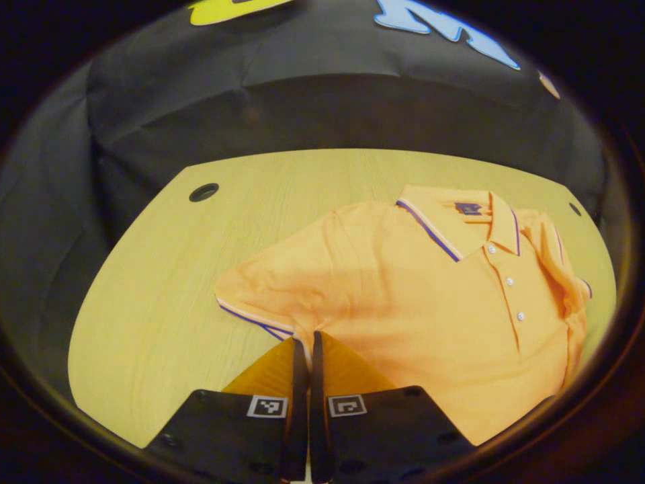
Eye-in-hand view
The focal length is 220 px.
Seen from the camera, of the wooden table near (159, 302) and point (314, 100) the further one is point (314, 100).
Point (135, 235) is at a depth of 10.3 inches.
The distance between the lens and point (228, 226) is 10.1 inches.
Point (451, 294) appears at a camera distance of 6.6 inches.
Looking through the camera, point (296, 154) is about 16.0 inches away.
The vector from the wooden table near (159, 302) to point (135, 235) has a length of 7.4 inches.
